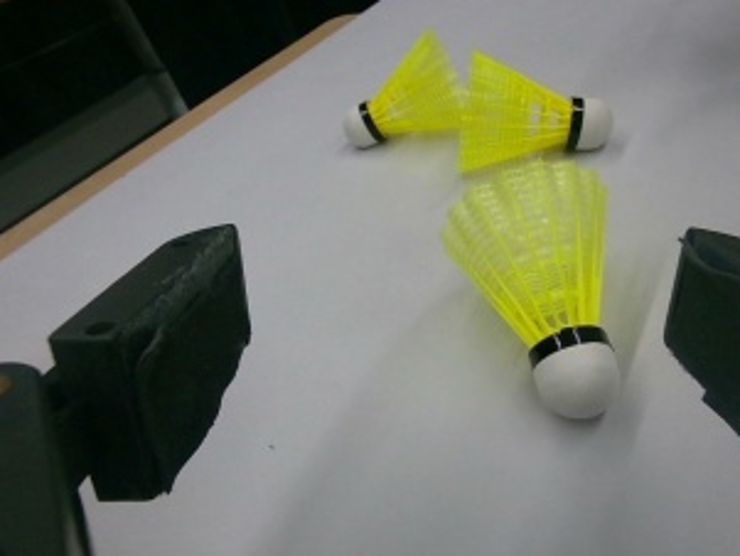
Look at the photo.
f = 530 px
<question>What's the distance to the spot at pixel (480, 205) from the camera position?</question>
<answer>18.8 centimetres.</answer>
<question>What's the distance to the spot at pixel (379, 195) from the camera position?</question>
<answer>31.0 centimetres.</answer>
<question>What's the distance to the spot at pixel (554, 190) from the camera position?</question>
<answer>18.2 centimetres.</answer>
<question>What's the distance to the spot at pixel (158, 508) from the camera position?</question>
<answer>19.5 centimetres.</answer>
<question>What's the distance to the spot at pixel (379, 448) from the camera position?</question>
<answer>18.5 centimetres.</answer>
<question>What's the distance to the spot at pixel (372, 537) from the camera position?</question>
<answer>16.2 centimetres.</answer>
